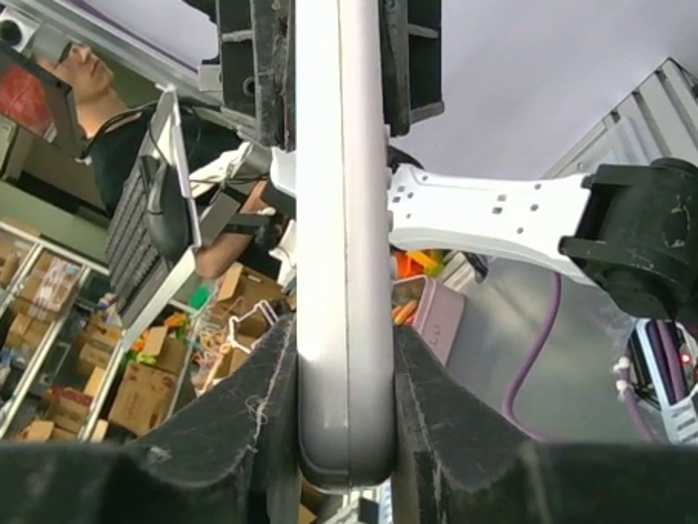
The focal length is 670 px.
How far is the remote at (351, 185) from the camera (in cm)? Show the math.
Physical size ~ 1.6 cm
Endpoints: (296, 187), (386, 185)
Size in the image = sqrt((386 - 296)**2 + (187 - 185)**2) = 90 px
Distance = focal length * physical size / size in the image = 670 * 1.6 / 90 = 11.9 cm
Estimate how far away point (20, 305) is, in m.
3.829
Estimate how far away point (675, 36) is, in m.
0.652
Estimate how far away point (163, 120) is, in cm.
71.4
